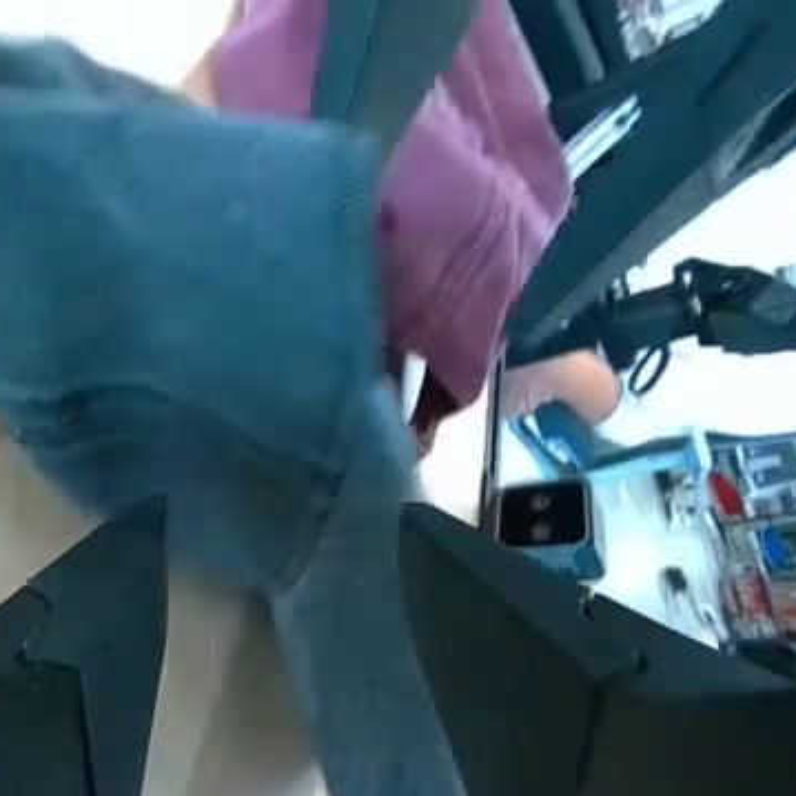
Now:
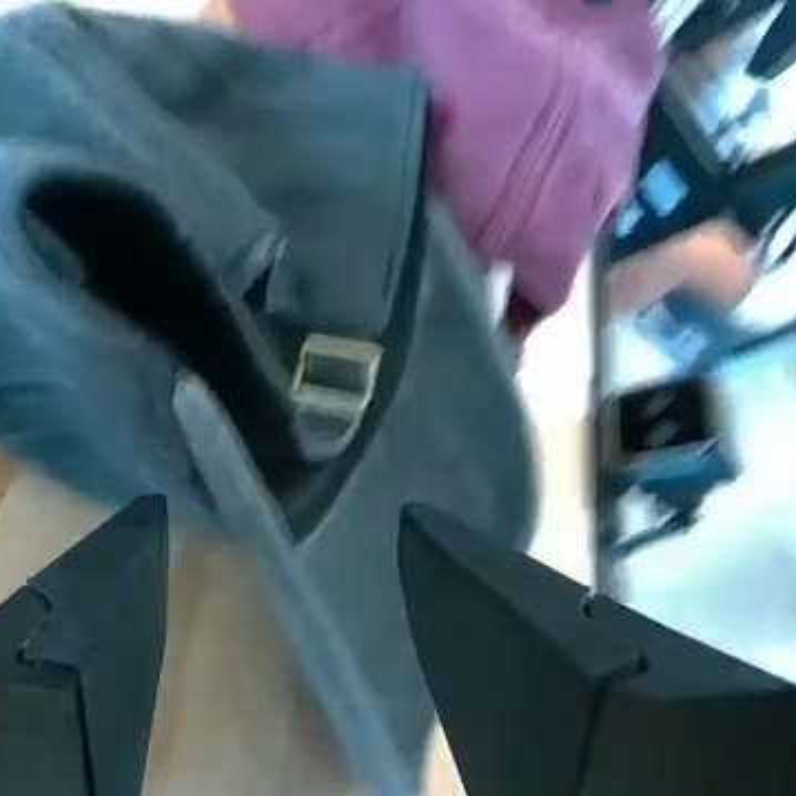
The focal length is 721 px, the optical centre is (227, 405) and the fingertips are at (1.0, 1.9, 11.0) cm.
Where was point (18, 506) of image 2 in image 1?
out of view
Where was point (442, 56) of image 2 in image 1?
[394, 172]
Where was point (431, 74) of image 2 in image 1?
[383, 181]
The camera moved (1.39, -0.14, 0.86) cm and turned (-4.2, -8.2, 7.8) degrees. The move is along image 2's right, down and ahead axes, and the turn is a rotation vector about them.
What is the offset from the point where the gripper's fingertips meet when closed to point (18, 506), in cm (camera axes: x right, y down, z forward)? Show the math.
Same point in image 1: out of view, so can't triangulate
Depth by eye ≈ 15.6 cm
Right of the camera = (x − centre x) × depth / focal length = (18 − 227) × 15.6 / 721 = -4.5 cm
Down from the camera = (y − centre y) × depth / focal length = (506 − 405) × 15.6 / 721 = 2.2 cm
Offset = (right, down, depth) − fingertips = (-4.5, 2.2, 15.6) − (1.0, 1.9, 11.0) = (-5.5, 0.3, 4.6) cm
Between the fingers? no
